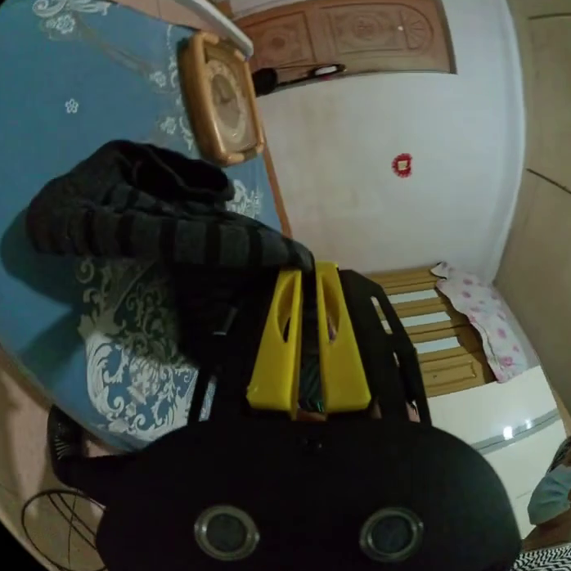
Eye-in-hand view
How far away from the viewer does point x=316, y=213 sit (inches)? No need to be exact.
114 inches.
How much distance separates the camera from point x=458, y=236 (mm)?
2696 millimeters.
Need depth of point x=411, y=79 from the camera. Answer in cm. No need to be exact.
159 centimeters.
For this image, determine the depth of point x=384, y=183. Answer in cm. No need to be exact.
246 centimeters.
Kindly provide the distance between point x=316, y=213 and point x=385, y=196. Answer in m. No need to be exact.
0.92 meters.
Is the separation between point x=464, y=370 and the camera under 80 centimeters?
Nope.
